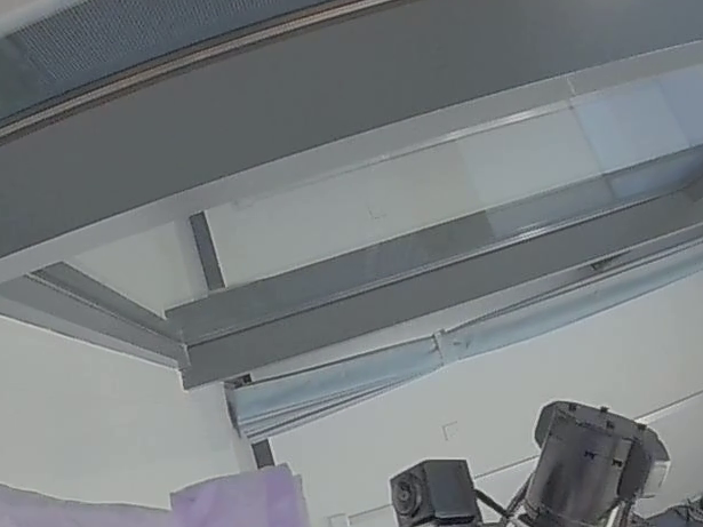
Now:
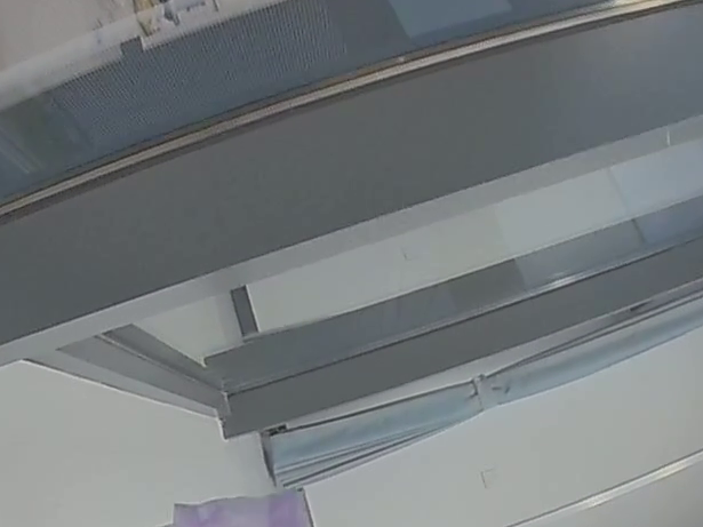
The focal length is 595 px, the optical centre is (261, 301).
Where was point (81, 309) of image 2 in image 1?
[6, 250]
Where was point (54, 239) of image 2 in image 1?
out of view
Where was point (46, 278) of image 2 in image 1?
out of view
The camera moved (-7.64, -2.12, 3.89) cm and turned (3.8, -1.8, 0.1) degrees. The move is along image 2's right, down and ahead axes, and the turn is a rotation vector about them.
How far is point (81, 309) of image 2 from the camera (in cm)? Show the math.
In image 1: (6, 250)
Lens distortion: too large to triangulate
Depth by eye ≈ 58.9 cm
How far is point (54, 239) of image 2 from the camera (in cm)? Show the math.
In image 1: out of view, so can't triangulate
Depth by eye ≈ 60.7 cm
